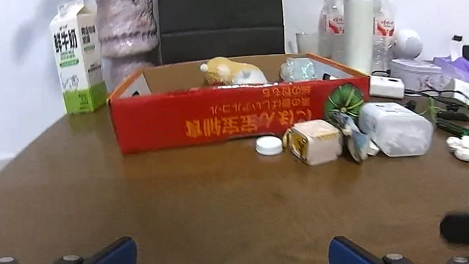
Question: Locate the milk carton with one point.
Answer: <78, 68>

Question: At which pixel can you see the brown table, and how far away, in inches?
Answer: <195, 209>, 10 in

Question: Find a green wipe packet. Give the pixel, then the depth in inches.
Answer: Not in view.

